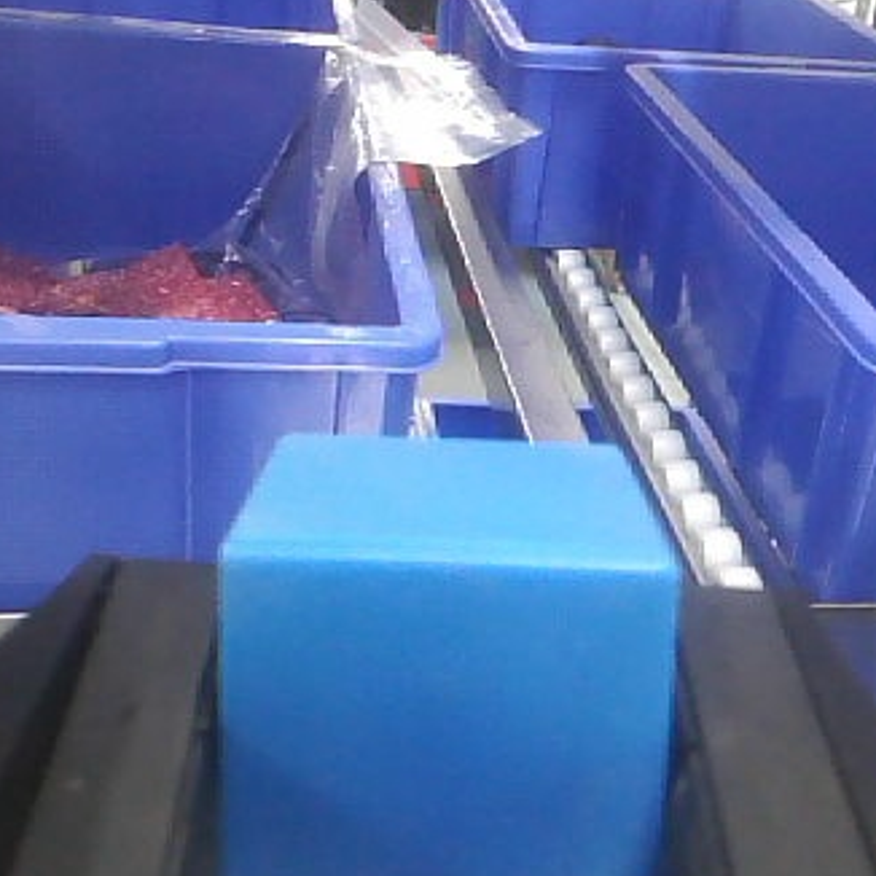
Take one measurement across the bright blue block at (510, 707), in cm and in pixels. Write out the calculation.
Actual span: about 3.4 cm
Endpoints: (222, 699), (673, 713)
Span in pixels = sqrt((673 - 222)^2 + (713 - 699)^2) = 451 px
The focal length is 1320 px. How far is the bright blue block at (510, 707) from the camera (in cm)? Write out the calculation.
Depth = focal length * actual span / span in pixels = 1320 * 3.4 / 451 = 10.0 cm
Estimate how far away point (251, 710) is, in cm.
9.9
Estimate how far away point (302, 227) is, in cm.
90.5
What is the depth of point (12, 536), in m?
0.601
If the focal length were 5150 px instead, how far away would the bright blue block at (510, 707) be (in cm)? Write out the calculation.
Depth = focal length * actual span / span in pixels = 5150 * 3.4 / 451 = 38.8 cm
